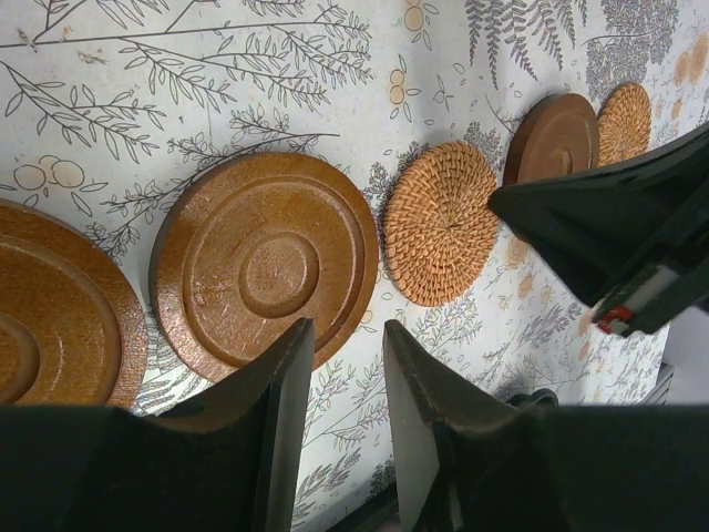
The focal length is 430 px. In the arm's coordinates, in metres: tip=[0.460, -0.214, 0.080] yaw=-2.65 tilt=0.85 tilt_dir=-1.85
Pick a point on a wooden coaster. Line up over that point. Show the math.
Wooden coaster: at (267, 244)
Going straight down, the gripper lands at: (265, 281)
Offset right in the image ≈ 0.002 m
Offset up in the image ≈ 0.017 m
Image right, in the arm's axes = (cos(yaw), sin(yaw)) = (cos(-2.65), sin(-2.65)) = (-0.882, -0.472)
Image up, in the arm's axes = (-sin(yaw), cos(yaw)) = (0.472, -0.882)
Move = offset right × image right + offset up × image up = 0.002 × (-0.882, -0.472) + 0.017 × (0.472, -0.882) = (0.006, -0.016) m
Goal = tip + move = (0.460, -0.214) + (0.006, -0.016) = (0.466, -0.230) m
Distance to move = √(0.006² + (-0.016)²) = 0.017 m
Lined up before moving (within 0.02 m)? 0.017 < 0.02, so yes
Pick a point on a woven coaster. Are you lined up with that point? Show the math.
Woven coaster: at (439, 224)
Going straight down, the gripper lands at: (265, 281)
Offset right in the image ≈ 0.112 m
Offset up in the image ≈ 0.013 m
Image right, in the arm's axes = (cos(yaw), sin(yaw)) = (cos(-2.65), sin(-2.65)) = (-0.882, -0.472)
Image up, in the arm's axes = (-sin(yaw), cos(yaw)) = (0.472, -0.882)
Move = offset right × image right + offset up × image up = 0.112 × (-0.882, -0.472) + 0.013 × (0.472, -0.882) = (-0.093, -0.064) m
Goal = tip + move = (0.460, -0.214) + (-0.093, -0.064) = (0.367, -0.278) m
Distance to move = √((-0.093)² + (-0.064)²) = 0.113 m
Lined up (within 0.02 m)? 0.113 ≥ 0.02, so no
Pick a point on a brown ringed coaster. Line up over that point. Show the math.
Brown ringed coaster: at (555, 141)
Going straight down, the gripper lands at: (265, 281)
Offset right in the image ≈ 0.221 m
Offset up in the image ≈ 0.060 m
Image right, in the arm's axes = (cos(yaw), sin(yaw)) = (cos(-2.65), sin(-2.65)) = (-0.882, -0.472)
Image up, in the arm's axes = (-sin(yaw), cos(yaw)) = (0.472, -0.882)
Move = offset right × image right + offset up × image up = 0.221 × (-0.882, -0.472) + 0.060 × (0.472, -0.882) = (-0.167, -0.157) m
Goal = tip + move = (0.460, -0.214) + (-0.167, -0.157) = (0.293, -0.371) m
Distance to move = √((-0.167)² + (-0.157)²) = 0.229 m
Lined up before moving (within 0.02 m)? 0.229 ≥ 0.02, so no
